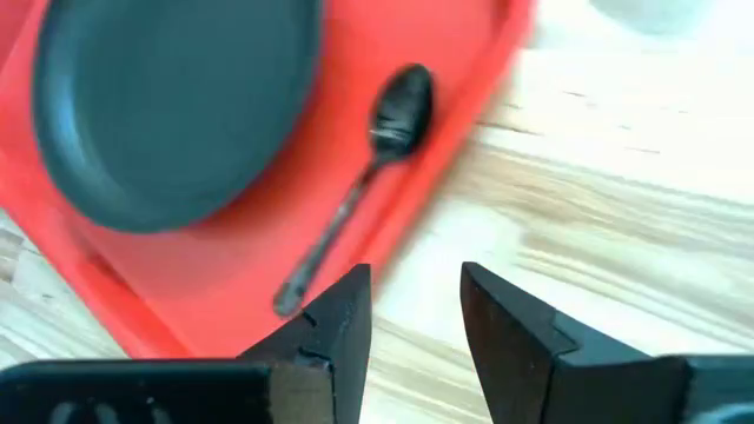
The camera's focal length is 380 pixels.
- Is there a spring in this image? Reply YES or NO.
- NO
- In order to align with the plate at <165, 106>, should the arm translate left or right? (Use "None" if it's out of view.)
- Confirmed: left.
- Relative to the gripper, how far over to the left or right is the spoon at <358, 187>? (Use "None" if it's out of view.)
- That's 27mm to the left.
